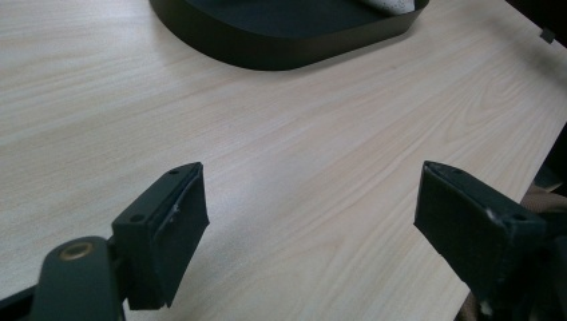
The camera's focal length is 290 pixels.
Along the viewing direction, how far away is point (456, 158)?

22.8 centimeters.

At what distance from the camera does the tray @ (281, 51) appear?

19.5 centimeters.

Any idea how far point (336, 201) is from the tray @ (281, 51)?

10.5 centimeters.

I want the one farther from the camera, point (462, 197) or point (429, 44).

Point (429, 44).

